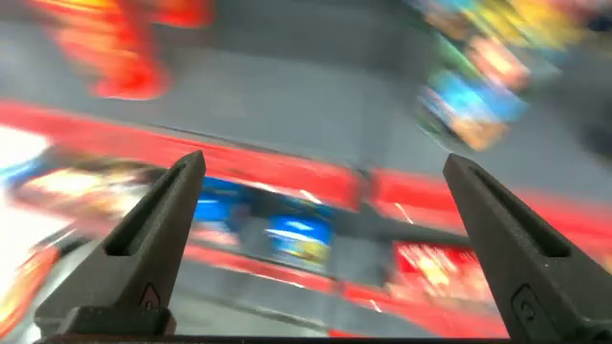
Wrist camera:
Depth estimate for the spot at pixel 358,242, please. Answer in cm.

68.1

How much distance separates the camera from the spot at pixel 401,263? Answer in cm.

56.5

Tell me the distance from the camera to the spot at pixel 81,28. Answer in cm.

29.8

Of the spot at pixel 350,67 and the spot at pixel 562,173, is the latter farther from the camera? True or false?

False

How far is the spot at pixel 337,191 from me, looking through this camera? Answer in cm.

33.4

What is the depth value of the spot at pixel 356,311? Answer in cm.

84.3

